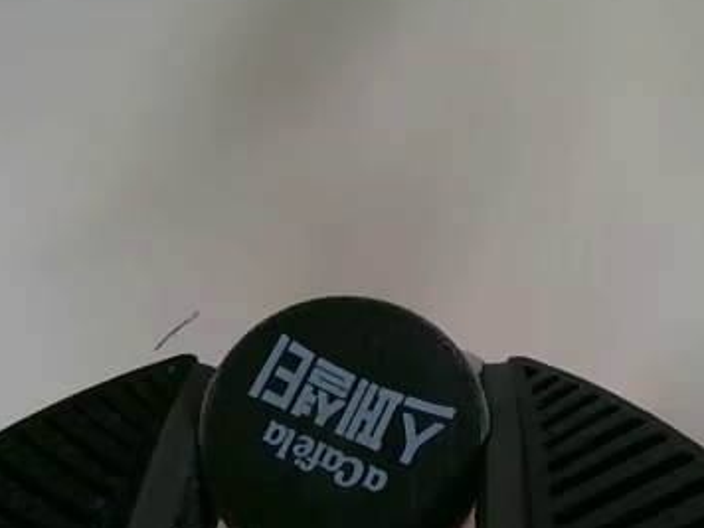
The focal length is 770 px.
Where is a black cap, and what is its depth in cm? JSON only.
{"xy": [347, 416], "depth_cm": 10.5}
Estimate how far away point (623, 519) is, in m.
0.087
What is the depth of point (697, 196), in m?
0.358
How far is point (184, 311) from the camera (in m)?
0.326
